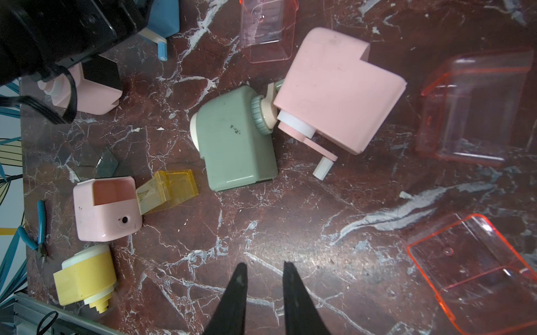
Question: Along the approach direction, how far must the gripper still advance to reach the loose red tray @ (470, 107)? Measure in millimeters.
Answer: 48

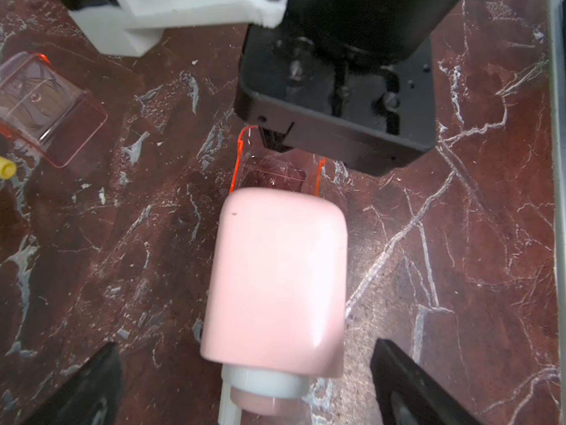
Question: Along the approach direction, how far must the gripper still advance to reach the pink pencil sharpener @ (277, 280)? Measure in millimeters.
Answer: 19

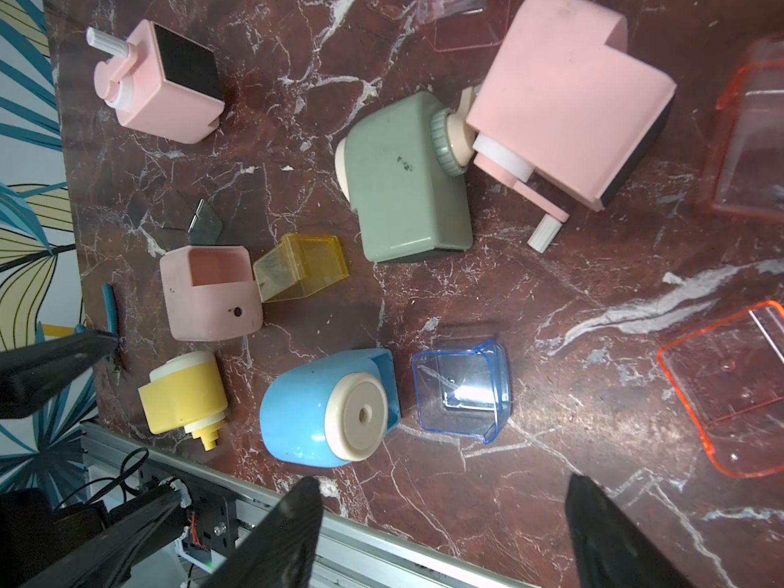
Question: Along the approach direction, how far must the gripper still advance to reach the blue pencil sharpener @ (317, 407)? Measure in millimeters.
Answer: 88

